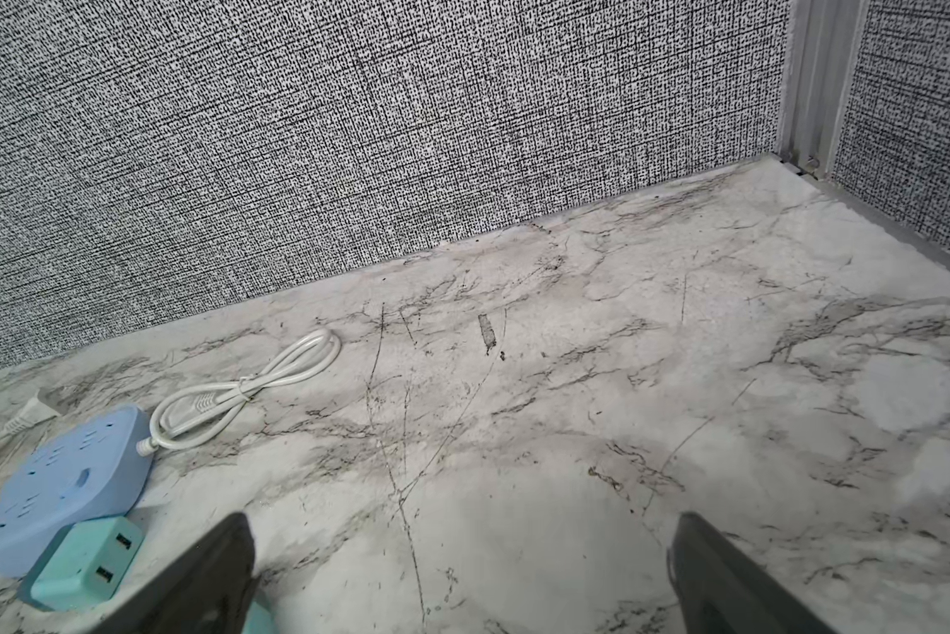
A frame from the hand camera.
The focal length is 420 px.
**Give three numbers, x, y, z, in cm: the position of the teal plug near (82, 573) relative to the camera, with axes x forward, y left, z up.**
(24.3, 22.0, -14.9)

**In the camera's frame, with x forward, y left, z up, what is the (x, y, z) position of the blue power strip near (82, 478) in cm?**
(29.4, 26.6, -11.9)

